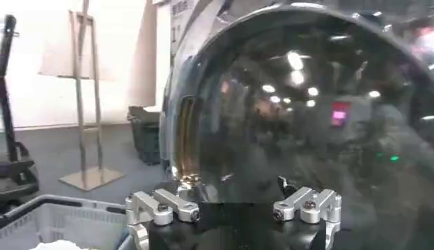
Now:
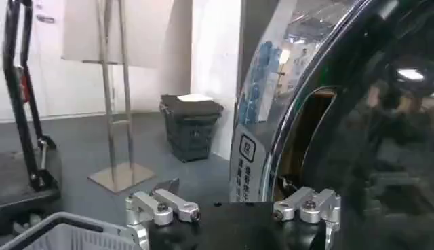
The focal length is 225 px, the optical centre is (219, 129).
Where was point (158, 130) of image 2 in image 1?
[126, 139]
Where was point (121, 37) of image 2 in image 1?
[92, 55]
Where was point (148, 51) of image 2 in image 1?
[117, 68]
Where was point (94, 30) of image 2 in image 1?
[69, 50]
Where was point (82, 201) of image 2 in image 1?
hidden
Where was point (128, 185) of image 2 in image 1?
[97, 184]
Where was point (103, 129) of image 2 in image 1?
[71, 139]
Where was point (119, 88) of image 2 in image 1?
[90, 100]
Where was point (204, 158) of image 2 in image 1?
hidden
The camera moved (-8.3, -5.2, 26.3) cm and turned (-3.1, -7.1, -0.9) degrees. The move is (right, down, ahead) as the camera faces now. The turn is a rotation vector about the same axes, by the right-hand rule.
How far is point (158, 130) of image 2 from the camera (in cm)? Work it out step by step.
Match in image 1: (126, 139)
Lens distortion: small
With the camera's turn undone = (126, 139) rotated by (3.1, 7.1, 0.9) degrees = (157, 125)
Disparity in y = 125 - 130 = -5 px, too small to triangulate
Estimated depth: about 233.7 cm
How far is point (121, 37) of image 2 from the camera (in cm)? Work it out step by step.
Match in image 1: (92, 55)
Lens distortion: small
With the camera's turn undone = (92, 55) rotated by (3.1, 7.1, 0.9) degrees = (126, 44)
Disparity in y = 44 - 37 = 7 px, too small to triangulate
Estimated depth: about 125.9 cm
